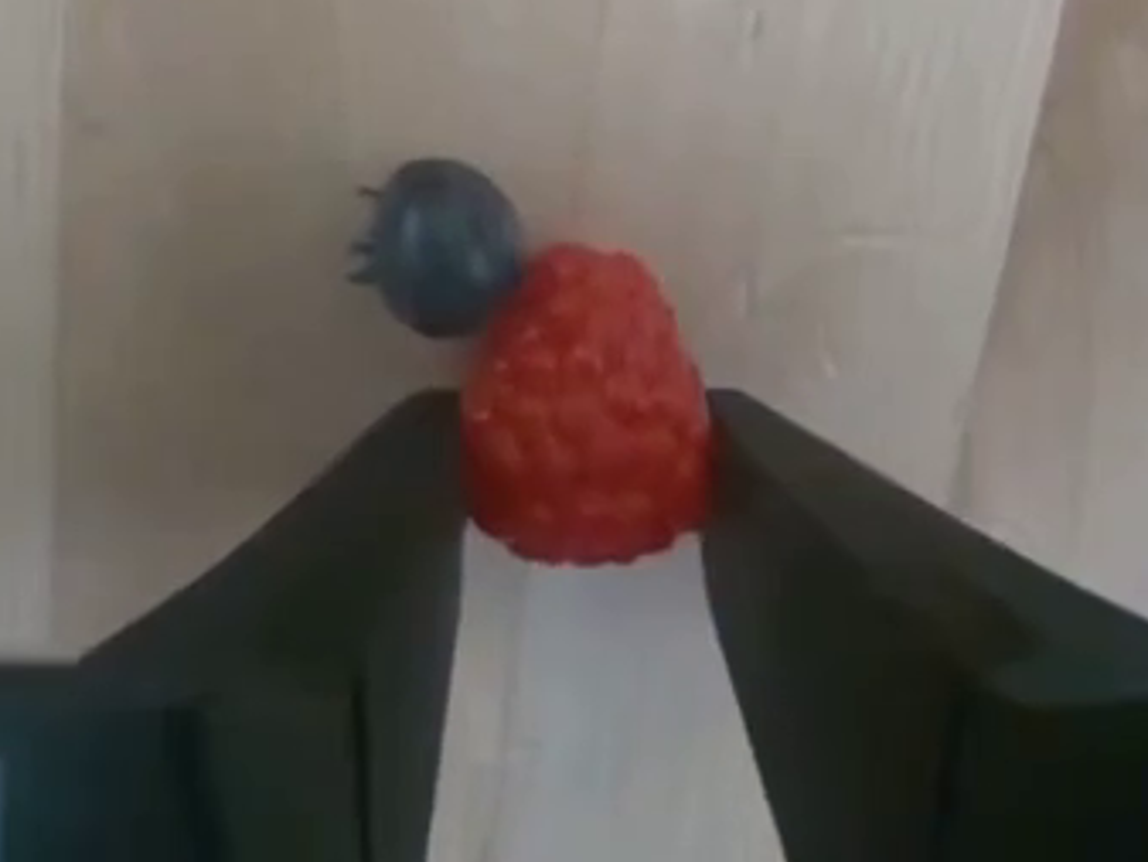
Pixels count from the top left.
where is the red raspberry at x=587, y=400 relative to the blueberry at x=451, y=247 in camera left/right, up/down, forward/back terms?
Answer: 0.011 meters to the right; 0.013 meters down; 0.001 meters back.
Looking at this image, is the blueberry narrow enough for a gripper whose fingers open to 0.025 meters?
A. Yes
B. No
Answer: A.
